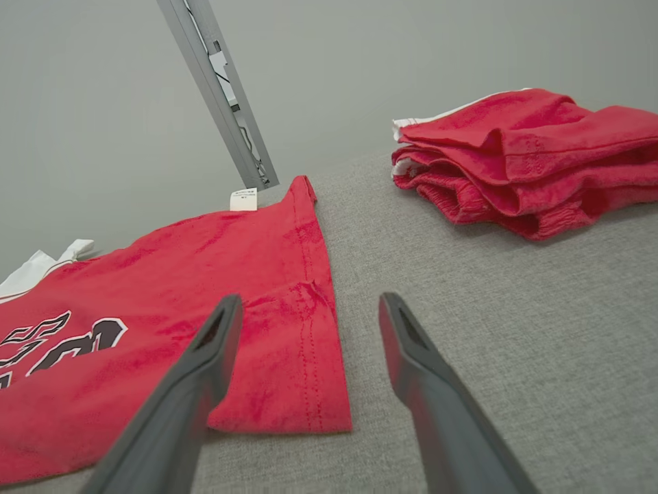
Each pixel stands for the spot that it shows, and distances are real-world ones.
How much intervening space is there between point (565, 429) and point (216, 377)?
0.423 feet

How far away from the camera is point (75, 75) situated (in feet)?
1.784

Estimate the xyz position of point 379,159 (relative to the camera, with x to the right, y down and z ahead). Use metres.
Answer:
(0.052, -0.091, 0.370)

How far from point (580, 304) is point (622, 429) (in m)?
0.058

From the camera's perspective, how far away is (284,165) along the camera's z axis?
0.688 meters

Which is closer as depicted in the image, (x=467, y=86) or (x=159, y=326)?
(x=159, y=326)

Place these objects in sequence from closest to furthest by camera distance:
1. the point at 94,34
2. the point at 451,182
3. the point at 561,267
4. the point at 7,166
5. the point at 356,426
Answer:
the point at 356,426 → the point at 561,267 → the point at 451,182 → the point at 94,34 → the point at 7,166

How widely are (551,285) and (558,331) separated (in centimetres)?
2.8

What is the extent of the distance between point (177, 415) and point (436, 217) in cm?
21.2

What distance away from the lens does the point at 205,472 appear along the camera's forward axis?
13.6cm

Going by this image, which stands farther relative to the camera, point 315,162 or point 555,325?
point 315,162

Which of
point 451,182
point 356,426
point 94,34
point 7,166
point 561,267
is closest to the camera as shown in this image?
point 356,426

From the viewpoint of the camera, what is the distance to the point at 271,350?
0.520ft

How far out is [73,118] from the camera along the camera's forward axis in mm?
576

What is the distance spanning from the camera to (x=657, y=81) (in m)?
0.690

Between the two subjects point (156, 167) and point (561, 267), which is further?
point (156, 167)

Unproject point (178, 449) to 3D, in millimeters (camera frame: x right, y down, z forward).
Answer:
(-28, 38, 58)

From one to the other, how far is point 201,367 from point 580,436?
13.6cm

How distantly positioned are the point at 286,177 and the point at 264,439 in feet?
1.993

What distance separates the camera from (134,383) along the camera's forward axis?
0.160 meters

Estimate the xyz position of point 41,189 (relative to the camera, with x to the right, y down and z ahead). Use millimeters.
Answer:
(-565, -116, 628)

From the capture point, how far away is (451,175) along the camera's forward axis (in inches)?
8.63

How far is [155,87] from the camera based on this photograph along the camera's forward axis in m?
0.574
